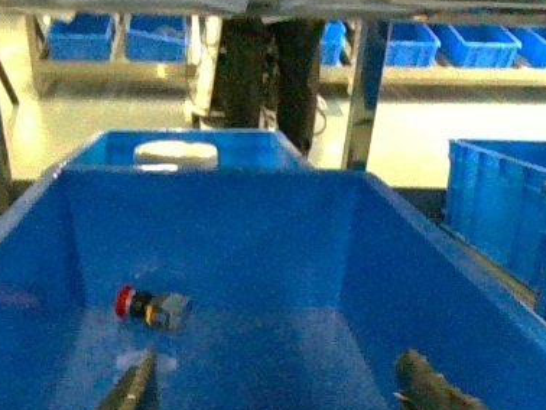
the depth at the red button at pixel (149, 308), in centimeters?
62.6 centimeters
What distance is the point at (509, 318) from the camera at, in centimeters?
34.1 centimeters
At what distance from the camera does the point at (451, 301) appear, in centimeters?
40.7 centimeters
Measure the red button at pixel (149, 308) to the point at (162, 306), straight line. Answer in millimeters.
15 millimeters
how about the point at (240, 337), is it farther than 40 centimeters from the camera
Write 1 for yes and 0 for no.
1
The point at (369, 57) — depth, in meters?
0.985 meters
